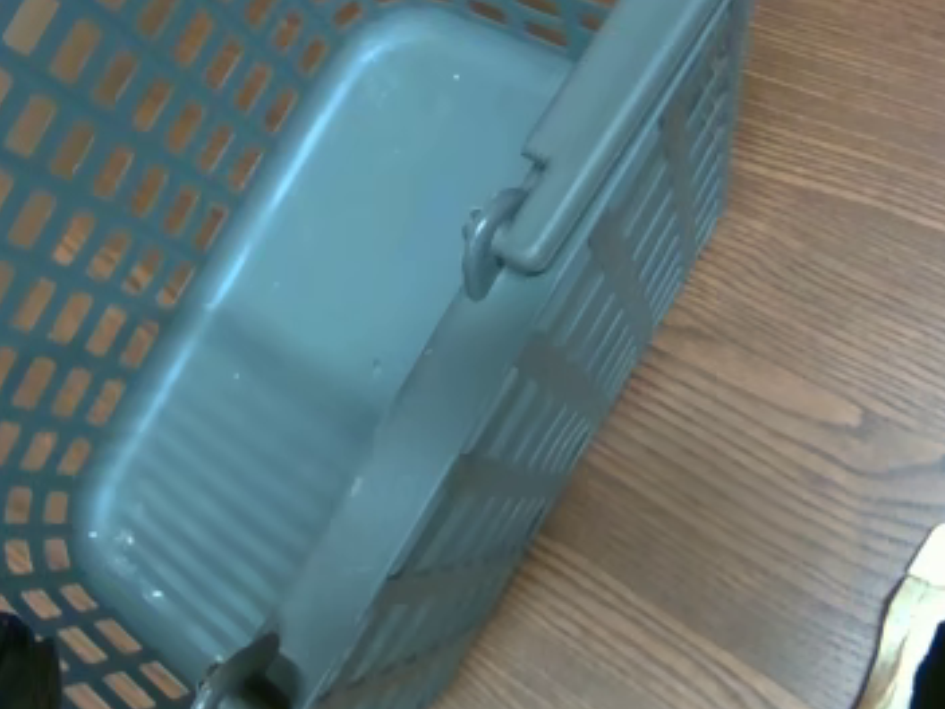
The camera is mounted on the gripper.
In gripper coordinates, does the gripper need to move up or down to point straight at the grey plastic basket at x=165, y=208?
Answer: down
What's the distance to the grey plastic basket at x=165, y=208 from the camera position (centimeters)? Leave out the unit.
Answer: 43.9
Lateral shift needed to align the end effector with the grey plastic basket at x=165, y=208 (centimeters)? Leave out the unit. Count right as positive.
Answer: -15.0
